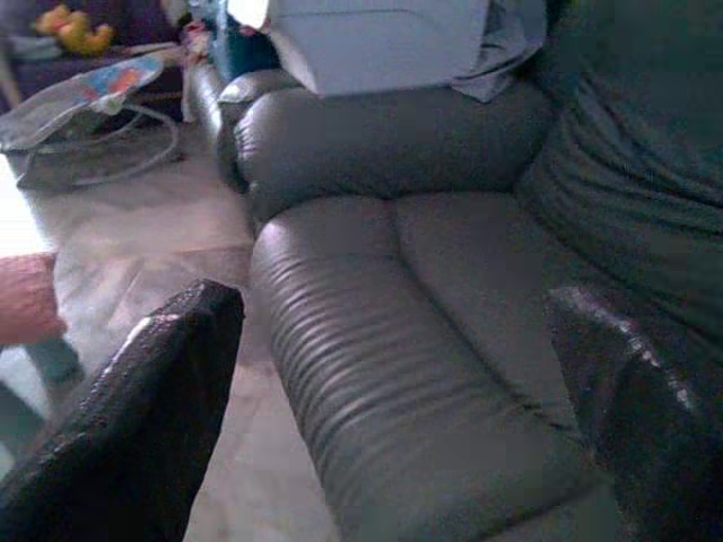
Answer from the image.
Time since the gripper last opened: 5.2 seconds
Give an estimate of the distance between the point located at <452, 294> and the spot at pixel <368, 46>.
44.9cm

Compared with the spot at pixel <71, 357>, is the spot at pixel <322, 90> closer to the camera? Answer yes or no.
yes

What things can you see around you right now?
I can see a dark leather sofa, a baby bouncer, a yellow soft toy, a pale box-like object on the sofa arm, and my two black gripper fingers.

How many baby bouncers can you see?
Just one.

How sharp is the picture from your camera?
It is rather soft and grainy, with little fine detail.

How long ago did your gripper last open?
My gripper last opened 5.2 seconds ago.

